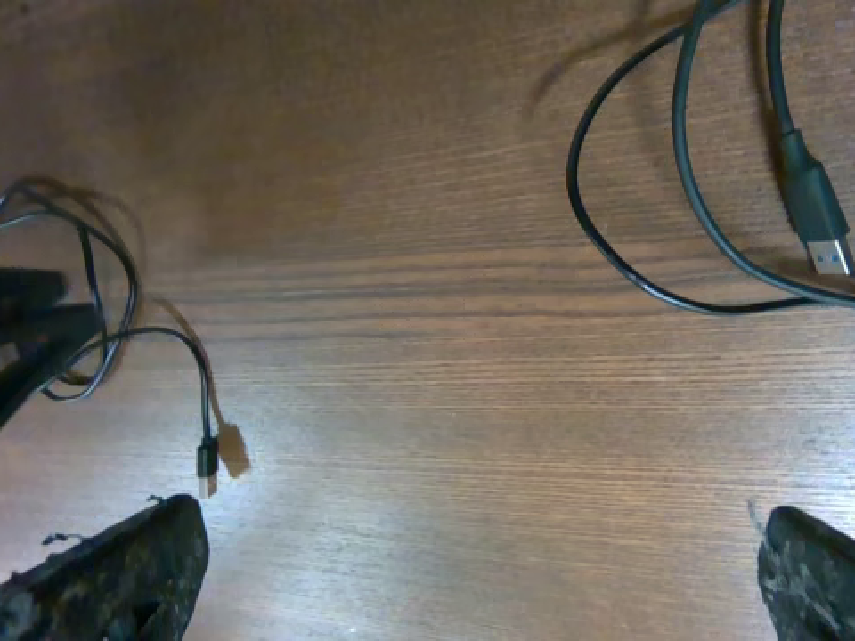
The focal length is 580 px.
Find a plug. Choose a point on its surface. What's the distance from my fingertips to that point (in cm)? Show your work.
Where the fingertips would meet: at (487, 530), depth ≈ 9.5 cm
Plug: at (811, 203), depth ≈ 18.6 cm
Ahead = object depth - fingertip depth = 18.6 - 9.5 = 9.1 cm
Right of the fingertips ≈ 10.5 cm
Down from the fingertips ≈ -7.2 cm
Total distance = √(ahead² + right² + down²) = √(9.1² + 10.5² + (-7.2)²) = 15.6 cm
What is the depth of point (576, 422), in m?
0.246
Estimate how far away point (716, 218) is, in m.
0.207
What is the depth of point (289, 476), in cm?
31.0
